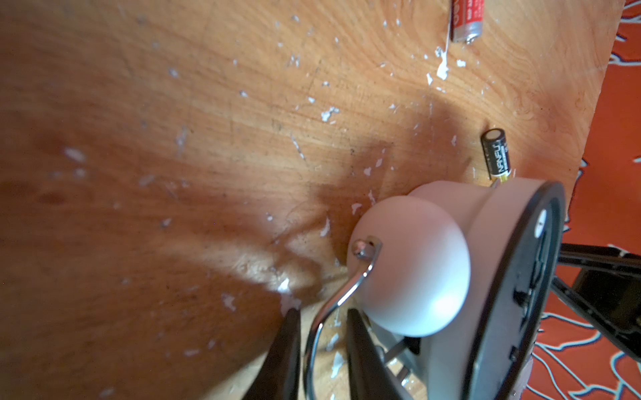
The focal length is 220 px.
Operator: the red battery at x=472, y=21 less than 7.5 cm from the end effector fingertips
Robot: Nope
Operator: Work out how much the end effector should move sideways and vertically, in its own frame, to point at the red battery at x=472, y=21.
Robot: Right 7.7 cm and up 11.0 cm
